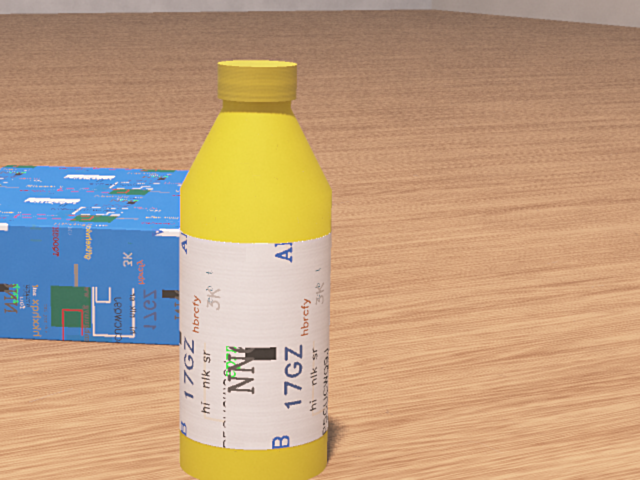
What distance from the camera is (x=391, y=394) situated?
28.70 inches

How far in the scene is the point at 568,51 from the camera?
115.56 inches

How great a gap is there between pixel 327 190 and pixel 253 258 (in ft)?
0.134

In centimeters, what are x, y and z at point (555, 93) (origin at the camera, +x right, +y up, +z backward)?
(31.6, 19.7, -214.4)

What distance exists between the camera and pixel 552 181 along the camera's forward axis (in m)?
1.372

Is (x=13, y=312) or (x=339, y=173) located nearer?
(x=13, y=312)

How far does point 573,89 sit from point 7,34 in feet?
4.413

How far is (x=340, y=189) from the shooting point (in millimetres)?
1309

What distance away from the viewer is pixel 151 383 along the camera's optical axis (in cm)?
74.0

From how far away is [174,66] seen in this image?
2.461 m

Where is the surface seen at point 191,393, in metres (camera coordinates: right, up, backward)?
(-0.049, -0.059, -0.609)

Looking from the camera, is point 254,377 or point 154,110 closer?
point 254,377

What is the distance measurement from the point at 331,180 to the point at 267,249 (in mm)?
772

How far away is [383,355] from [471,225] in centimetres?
37.6

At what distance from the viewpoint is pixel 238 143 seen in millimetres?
590

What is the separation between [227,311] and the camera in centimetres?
59.2

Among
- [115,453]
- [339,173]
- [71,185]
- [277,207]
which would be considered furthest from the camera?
[339,173]
